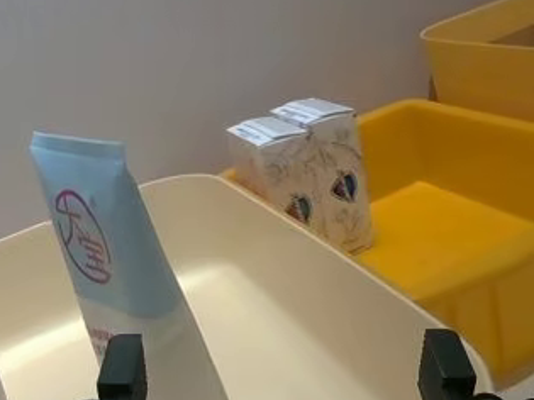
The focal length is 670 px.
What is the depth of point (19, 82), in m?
0.432
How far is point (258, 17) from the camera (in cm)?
47.9
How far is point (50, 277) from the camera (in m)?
0.467
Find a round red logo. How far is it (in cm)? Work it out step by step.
Position in the image: (83, 241)
Opposite edges: (57, 193), (106, 281)
Apparent size = √((106 - 57)² + (281 - 193)²) = 101 px
Actual size ≈ 3.8 cm
Depth = focal length · actual size / apparent size = 670 · 3.8 / 101 = 25.2 cm
